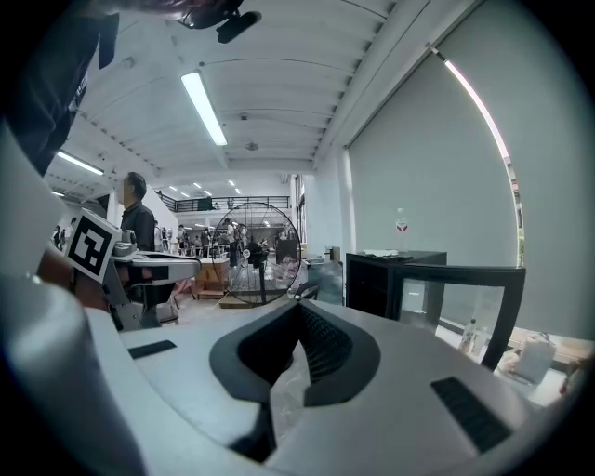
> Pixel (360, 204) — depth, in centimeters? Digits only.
187.5
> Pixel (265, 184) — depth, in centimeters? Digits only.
404.6
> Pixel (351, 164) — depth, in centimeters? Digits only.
202.6
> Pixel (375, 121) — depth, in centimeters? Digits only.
133.6
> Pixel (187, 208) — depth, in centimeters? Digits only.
375.1
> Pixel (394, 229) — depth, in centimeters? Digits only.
126.2
